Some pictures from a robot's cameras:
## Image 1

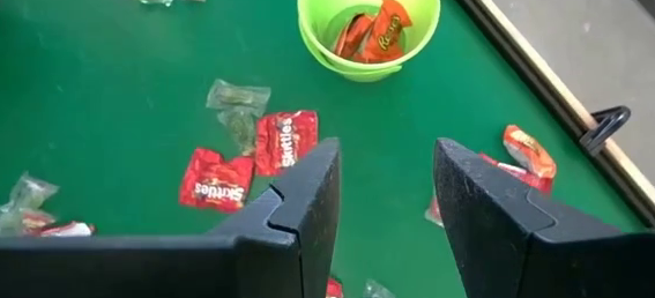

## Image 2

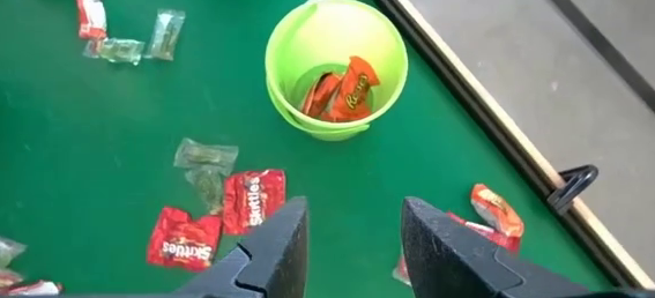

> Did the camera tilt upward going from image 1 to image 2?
yes
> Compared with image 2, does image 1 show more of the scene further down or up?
down
